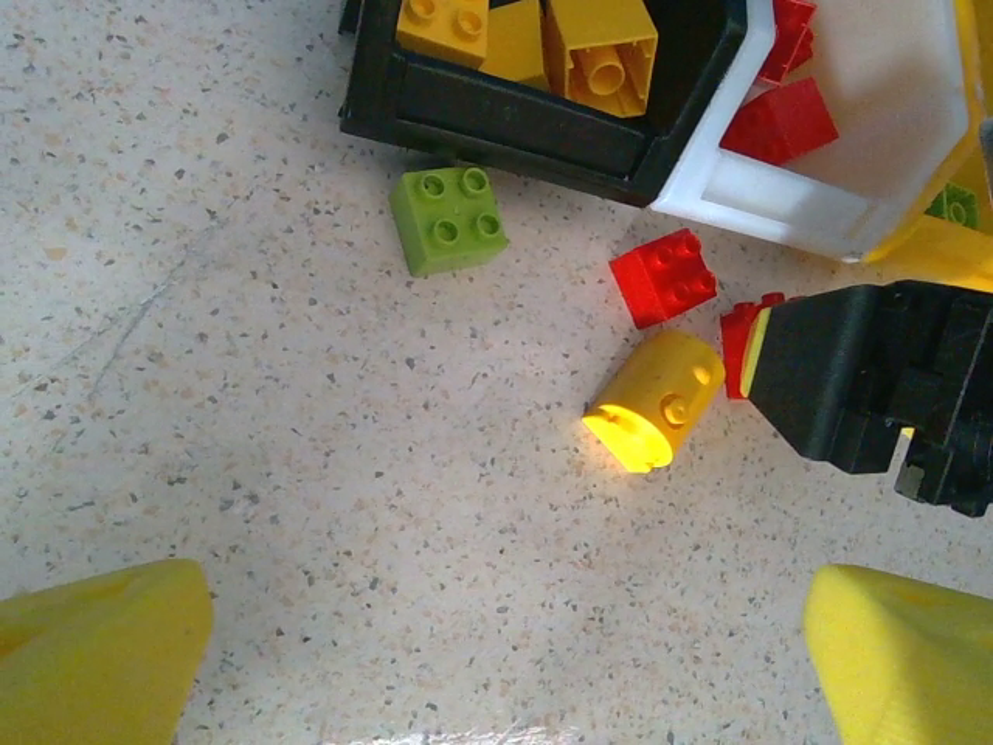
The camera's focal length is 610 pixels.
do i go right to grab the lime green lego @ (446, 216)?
No.
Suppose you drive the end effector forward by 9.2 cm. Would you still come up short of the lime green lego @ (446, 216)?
Yes.
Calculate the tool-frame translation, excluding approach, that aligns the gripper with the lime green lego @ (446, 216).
2.1 cm to the left / 2.6 cm up.
